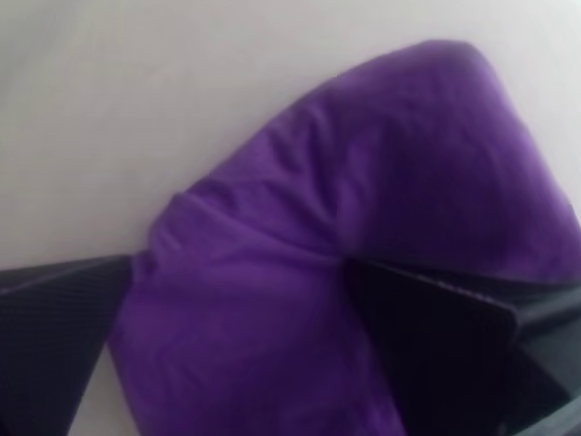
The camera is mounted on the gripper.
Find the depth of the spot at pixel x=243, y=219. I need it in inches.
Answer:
4.1 in
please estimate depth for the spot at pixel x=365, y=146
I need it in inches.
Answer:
3.9 in
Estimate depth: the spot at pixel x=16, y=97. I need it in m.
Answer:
0.198 m
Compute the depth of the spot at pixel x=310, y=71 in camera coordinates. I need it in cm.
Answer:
16.6 cm
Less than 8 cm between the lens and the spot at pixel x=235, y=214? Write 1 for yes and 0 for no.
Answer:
0
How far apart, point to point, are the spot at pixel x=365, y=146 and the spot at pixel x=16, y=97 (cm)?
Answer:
27.2 cm
